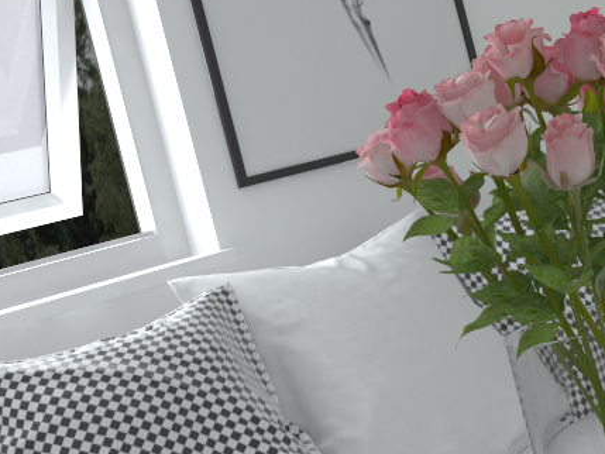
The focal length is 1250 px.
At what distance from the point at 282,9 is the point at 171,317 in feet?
2.90

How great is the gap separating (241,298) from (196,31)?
0.69 meters

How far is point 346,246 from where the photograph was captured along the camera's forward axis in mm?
2836

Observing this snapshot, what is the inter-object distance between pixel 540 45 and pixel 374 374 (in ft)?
3.79

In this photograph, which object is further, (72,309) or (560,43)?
(72,309)

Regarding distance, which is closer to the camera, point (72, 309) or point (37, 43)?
point (72, 309)

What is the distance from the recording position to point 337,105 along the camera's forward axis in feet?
9.35

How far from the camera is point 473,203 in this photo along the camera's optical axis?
118 centimetres

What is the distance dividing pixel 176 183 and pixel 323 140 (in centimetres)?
34

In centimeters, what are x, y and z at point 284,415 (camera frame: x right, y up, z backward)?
(-3, -33, -223)

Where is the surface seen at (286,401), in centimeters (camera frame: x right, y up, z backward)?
(-2, -30, -224)

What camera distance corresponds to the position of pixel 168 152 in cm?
278

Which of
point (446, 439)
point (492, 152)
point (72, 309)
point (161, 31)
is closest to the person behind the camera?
point (492, 152)

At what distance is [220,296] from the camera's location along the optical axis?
2291 mm

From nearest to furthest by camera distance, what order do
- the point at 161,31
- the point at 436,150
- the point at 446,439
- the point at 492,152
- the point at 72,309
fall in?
the point at 492,152 → the point at 436,150 → the point at 446,439 → the point at 72,309 → the point at 161,31

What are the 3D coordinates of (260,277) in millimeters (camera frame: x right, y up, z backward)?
(-75, -90, -2325)

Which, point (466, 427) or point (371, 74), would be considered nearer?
point (466, 427)

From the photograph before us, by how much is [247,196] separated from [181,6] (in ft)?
1.41

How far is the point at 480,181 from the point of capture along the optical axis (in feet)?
3.80

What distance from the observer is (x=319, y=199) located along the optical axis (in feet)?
9.23

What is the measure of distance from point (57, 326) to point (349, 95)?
837mm

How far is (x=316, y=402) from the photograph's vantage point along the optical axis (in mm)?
2198

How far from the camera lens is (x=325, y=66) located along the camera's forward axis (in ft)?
9.33
